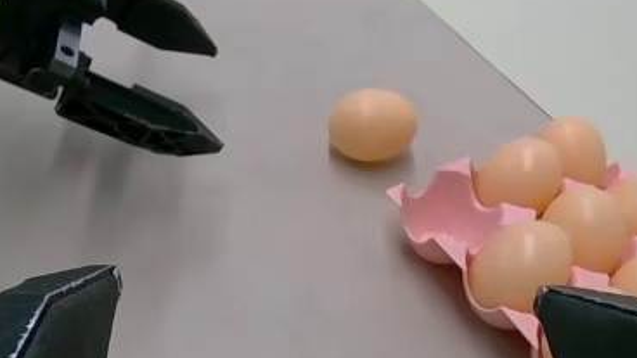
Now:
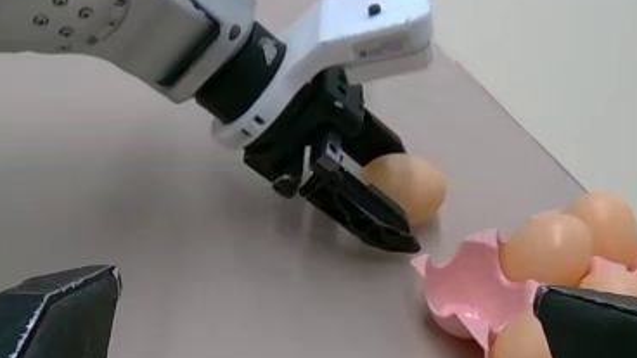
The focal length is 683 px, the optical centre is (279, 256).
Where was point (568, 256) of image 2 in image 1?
[539, 178]
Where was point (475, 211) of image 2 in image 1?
[447, 145]
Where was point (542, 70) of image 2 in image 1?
[508, 7]
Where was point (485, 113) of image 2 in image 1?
[453, 51]
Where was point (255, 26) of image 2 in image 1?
moved
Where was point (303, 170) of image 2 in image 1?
moved
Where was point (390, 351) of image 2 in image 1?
[371, 281]
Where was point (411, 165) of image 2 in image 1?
[382, 99]
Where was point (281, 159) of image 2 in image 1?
moved
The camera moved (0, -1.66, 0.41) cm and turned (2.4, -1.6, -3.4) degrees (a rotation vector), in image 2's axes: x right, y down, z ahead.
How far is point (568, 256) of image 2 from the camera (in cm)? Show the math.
Same point in image 1: (539, 178)
Lens distortion: small
Without the rotation = (539, 178) rotated by (-2.4, 1.6, 3.4) degrees = (563, 222)
Disparity in y = 222 − 256 = -34 px
Pixels from centre = 222 − 256 = -34 px
Depth = (focal length × move down − pixels from centre × move ahead) ÷ disparity = (683 × (-1.66) − (-34) × 0.41) ÷ (-34) = (-1133.78 − (-13.94)) ÷ (-34) = -1119.84 ÷ (-34) = 32.9 cm
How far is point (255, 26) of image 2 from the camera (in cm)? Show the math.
Same point in image 1: it moved, so can't triangulate
Depth by eye ≈ 31.8 cm
